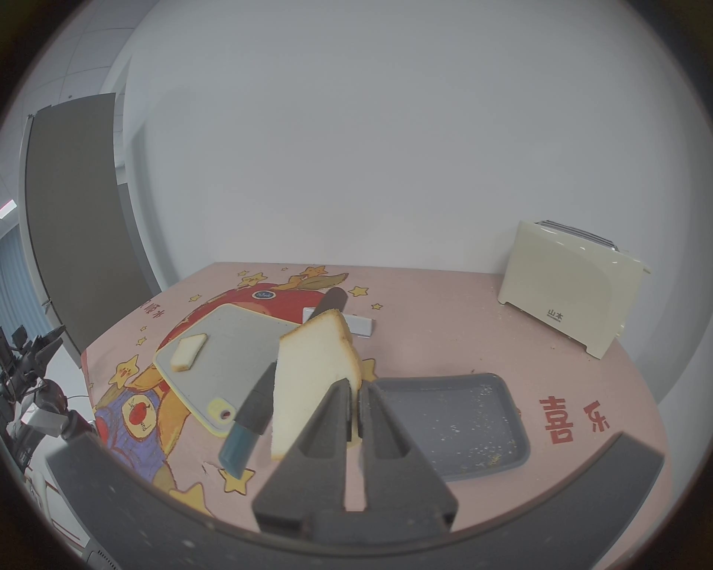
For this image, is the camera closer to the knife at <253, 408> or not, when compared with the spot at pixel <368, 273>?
yes
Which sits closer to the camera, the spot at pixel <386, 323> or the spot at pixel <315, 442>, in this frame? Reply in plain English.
The spot at pixel <315, 442>, by the look of it.
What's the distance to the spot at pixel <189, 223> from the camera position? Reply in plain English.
The spot at pixel <189, 223> sits about 63.7 cm away.
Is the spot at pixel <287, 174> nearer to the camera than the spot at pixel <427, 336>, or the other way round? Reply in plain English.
That would be the spot at pixel <427, 336>.
